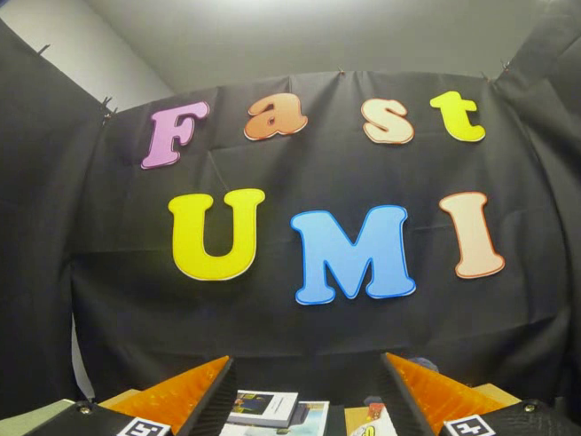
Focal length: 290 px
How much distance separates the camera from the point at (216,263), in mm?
878 mm
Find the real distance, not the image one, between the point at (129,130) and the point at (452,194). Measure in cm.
132.7 cm
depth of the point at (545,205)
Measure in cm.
69.8 cm
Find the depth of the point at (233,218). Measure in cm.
92.1 cm
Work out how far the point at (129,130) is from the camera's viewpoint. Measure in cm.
112.4 cm
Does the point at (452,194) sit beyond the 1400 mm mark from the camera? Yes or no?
no
